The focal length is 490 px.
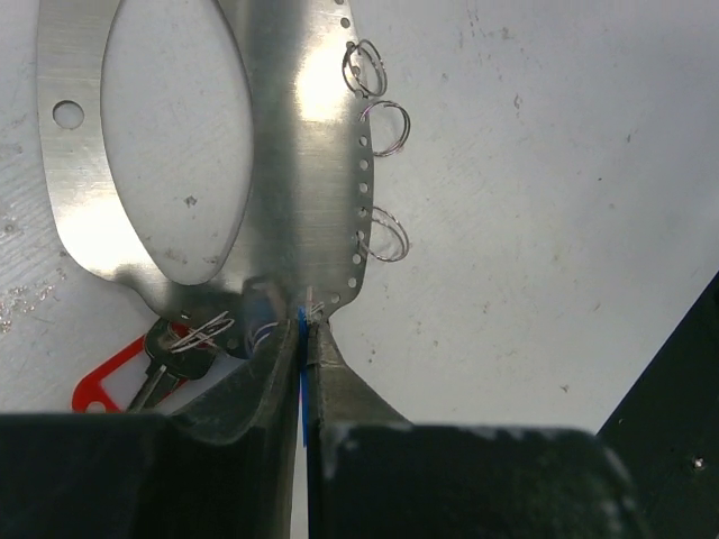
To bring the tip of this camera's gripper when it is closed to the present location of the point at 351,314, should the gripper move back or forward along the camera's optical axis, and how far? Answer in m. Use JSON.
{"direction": "forward", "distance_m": 0.053}

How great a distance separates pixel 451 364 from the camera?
0.227 metres

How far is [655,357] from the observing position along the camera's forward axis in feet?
0.997

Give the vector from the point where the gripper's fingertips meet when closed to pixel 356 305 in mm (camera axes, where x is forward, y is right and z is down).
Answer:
(54, 15, -4)

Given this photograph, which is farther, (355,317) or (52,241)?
(355,317)

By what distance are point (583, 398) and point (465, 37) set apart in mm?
197

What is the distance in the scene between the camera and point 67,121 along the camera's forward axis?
0.151 meters

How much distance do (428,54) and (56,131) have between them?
158 millimetres

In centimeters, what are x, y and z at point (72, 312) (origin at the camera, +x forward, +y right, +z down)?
(15.0, -9.3, 1.4)

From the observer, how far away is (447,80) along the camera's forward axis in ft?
0.754

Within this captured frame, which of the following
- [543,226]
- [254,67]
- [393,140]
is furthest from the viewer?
[543,226]

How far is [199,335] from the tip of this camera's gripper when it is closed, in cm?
4.4

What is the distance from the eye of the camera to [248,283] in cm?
17.7

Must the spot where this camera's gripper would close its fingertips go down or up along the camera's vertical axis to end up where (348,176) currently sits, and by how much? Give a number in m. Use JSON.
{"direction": "up", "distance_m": 0.057}

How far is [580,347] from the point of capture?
271 mm

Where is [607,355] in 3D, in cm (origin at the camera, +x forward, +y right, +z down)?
(28.2, 13.9, 4.8)

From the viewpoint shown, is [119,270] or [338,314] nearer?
[119,270]

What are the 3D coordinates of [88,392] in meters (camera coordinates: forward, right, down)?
(0.151, -0.089, 0.040)

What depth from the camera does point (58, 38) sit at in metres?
0.151

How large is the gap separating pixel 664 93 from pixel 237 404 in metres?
0.339

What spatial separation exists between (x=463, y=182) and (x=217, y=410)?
0.597ft

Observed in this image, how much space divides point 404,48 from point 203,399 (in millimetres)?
187

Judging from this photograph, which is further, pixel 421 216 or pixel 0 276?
pixel 421 216

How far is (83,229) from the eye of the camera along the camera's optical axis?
0.152 metres

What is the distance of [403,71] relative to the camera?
21.8 centimetres

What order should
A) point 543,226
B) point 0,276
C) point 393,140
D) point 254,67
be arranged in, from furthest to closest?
point 543,226, point 393,140, point 254,67, point 0,276

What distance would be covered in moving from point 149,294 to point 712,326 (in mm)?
349
